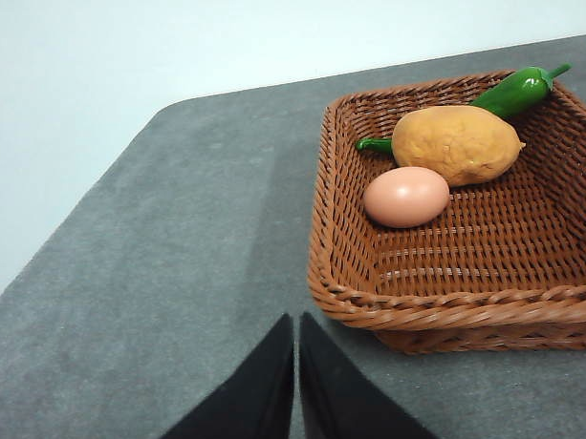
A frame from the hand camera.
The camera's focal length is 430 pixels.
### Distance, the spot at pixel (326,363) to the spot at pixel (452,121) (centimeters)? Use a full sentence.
Taking depth into account, the spot at pixel (326,363) and the spot at pixel (452,121) are 27.3 cm apart.

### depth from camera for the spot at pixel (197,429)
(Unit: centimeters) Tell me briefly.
The depth of the spot at pixel (197,429) is 7.1 cm.

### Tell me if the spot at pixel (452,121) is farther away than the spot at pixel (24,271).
no

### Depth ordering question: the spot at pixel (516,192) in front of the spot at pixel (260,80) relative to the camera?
yes

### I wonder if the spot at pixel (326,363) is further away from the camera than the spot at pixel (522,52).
no

